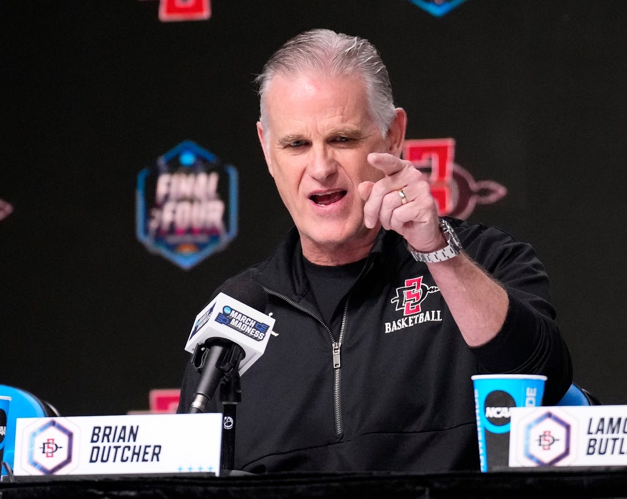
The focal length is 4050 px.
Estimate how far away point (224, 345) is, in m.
4.954
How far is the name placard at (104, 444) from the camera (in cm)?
480.2
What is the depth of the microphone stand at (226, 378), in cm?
493.0
